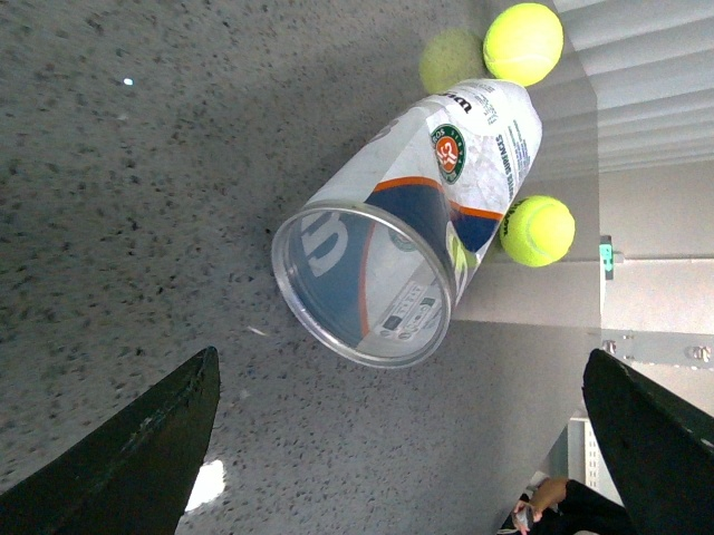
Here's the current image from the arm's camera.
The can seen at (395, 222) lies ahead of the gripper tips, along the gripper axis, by 5.7cm.
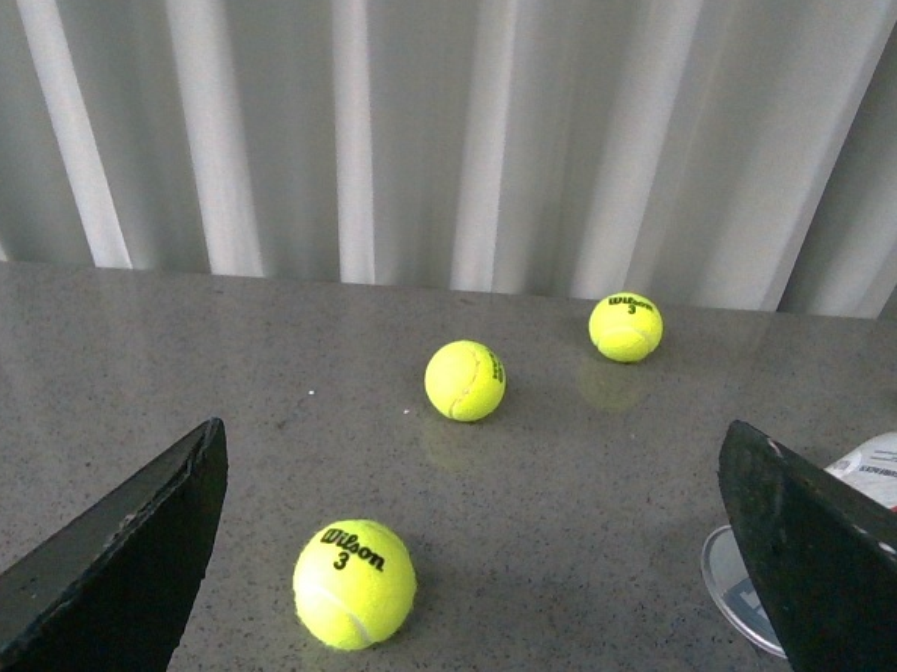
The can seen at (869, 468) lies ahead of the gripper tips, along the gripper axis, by 17.7cm.
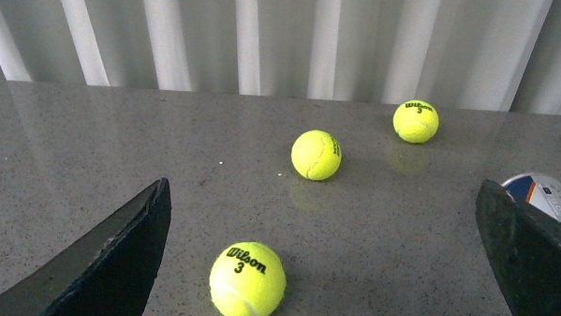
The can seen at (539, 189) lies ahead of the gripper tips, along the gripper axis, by 22.3cm.
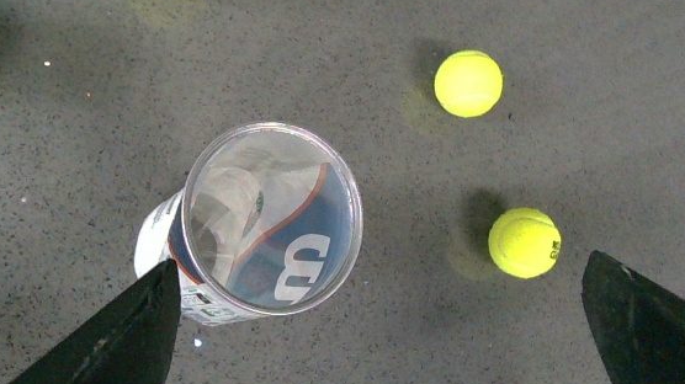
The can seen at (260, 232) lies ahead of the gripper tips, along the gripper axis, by 8.9cm.
